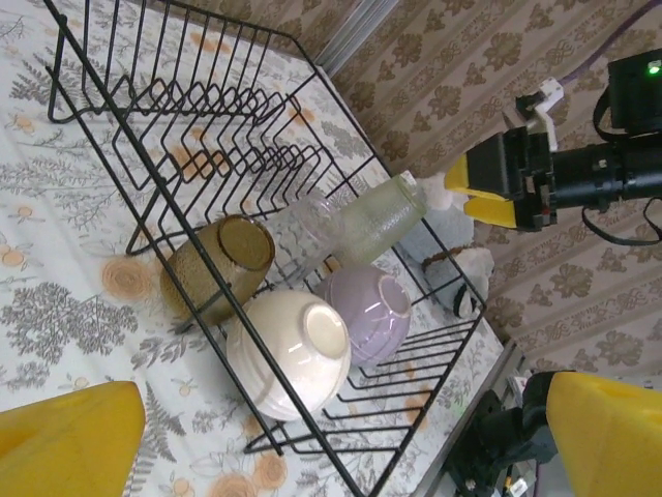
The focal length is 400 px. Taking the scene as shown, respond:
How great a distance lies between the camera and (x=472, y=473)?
488 mm

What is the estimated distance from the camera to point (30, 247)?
0.296 metres

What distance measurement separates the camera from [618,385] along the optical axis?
8.2cm

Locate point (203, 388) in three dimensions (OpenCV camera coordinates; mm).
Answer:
(-108, 114, 329)

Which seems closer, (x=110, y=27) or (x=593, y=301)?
(x=110, y=27)

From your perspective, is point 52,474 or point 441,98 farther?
point 441,98

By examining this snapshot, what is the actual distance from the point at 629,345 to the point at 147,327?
2.545 ft

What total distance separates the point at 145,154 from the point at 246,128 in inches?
12.72

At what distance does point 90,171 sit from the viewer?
363 mm

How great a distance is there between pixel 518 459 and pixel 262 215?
1.439 ft

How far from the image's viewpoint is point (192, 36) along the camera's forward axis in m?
0.601

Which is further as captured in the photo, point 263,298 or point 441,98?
point 441,98

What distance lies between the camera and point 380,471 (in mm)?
408

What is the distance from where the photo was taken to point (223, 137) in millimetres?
523

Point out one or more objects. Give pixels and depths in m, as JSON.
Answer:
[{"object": "cream bowl", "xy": [295, 353], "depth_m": 0.302}]

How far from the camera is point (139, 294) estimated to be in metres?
0.335

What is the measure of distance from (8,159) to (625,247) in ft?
2.761

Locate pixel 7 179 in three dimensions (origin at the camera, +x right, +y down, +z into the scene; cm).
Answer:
(-25.5, -5.4, 31.1)
